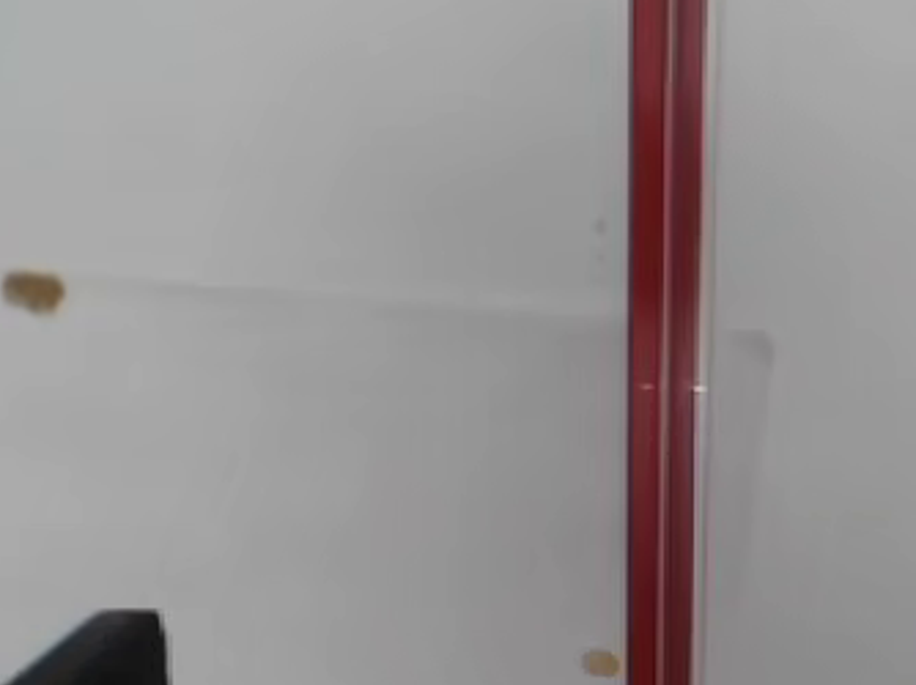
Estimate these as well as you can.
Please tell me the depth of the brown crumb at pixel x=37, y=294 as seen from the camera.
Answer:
Approximately 20.0 centimeters.
